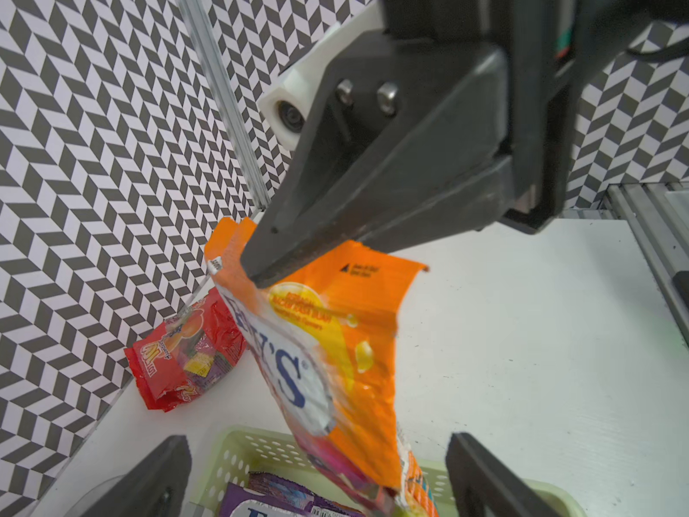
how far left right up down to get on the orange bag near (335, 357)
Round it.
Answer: 1 centimetre right, 4 centimetres up
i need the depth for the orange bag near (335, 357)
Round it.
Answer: 8 centimetres
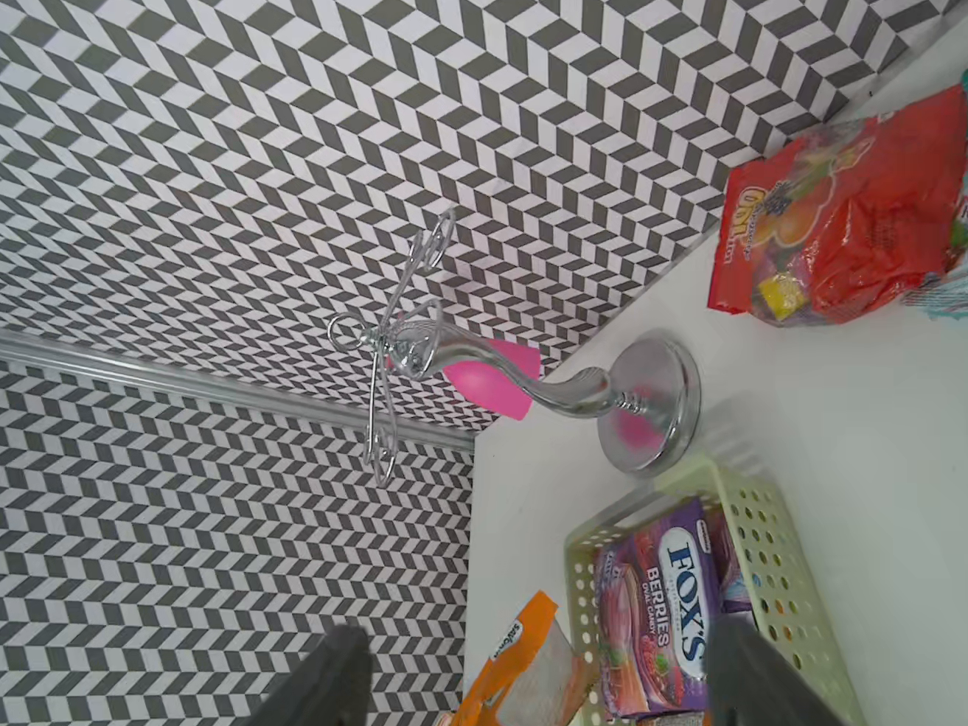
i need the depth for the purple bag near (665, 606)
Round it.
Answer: 38 centimetres
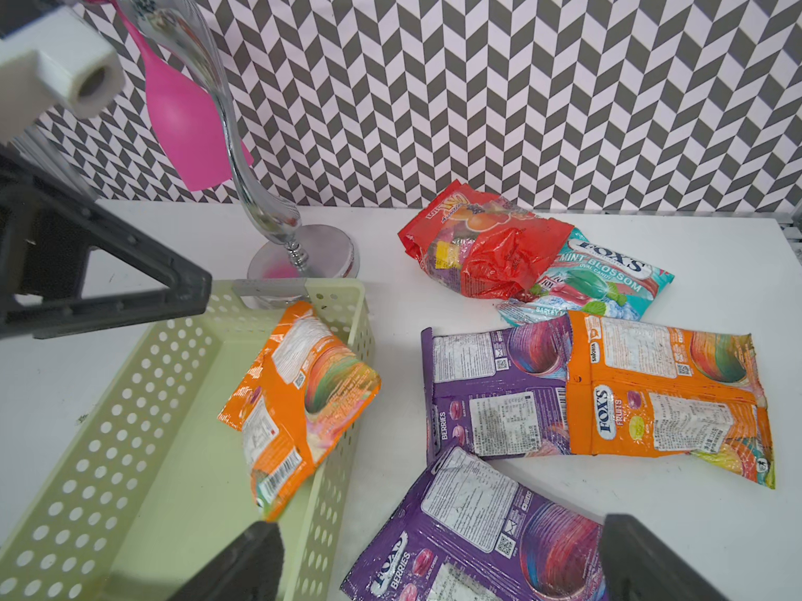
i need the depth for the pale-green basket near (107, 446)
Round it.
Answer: 30 centimetres
